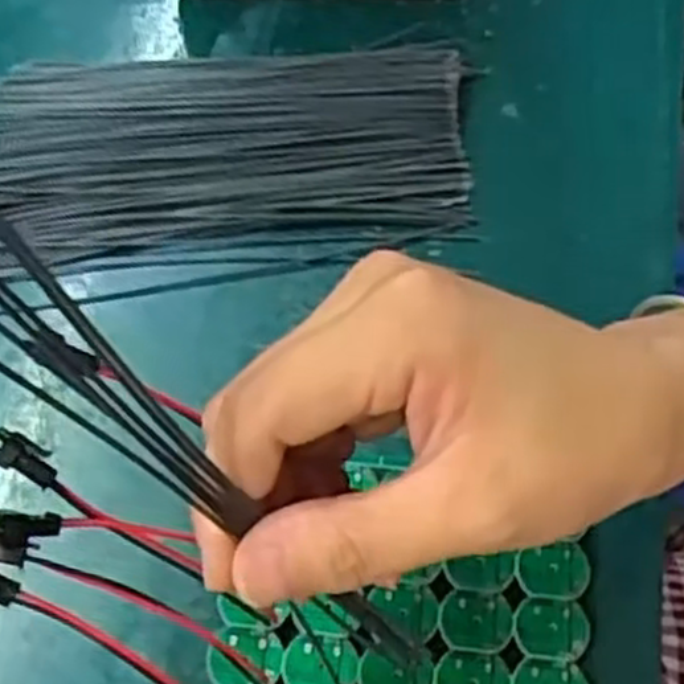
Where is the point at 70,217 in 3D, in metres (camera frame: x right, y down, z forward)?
(-0.098, -0.045, 0.388)

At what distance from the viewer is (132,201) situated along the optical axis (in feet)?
1.28

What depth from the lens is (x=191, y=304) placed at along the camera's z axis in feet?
1.24

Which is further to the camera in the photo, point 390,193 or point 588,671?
point 390,193

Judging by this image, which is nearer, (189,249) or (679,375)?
(679,375)

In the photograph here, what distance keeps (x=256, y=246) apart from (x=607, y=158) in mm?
141

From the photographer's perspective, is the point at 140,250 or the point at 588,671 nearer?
the point at 588,671

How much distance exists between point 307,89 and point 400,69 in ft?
0.12

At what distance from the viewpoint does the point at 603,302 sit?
38.6 cm

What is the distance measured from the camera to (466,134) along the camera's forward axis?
0.41m

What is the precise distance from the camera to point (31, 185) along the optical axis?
0.39m

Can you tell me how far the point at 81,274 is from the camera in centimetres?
38.1

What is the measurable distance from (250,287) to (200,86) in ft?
0.28

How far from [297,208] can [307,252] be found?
0.02 metres

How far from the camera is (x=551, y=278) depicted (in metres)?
0.39

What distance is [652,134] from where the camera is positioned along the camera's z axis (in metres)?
0.42

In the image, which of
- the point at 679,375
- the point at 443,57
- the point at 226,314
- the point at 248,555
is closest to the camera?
the point at 248,555

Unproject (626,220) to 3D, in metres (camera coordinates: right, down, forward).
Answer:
(0.106, -0.045, 0.397)

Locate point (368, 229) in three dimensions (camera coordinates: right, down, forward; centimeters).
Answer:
(1.0, -4.1, 39.1)

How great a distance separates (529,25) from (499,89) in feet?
0.13

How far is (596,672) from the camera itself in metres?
0.30

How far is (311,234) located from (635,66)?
0.513 ft

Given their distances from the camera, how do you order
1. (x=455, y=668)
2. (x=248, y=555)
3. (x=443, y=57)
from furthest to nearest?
1. (x=443, y=57)
2. (x=455, y=668)
3. (x=248, y=555)
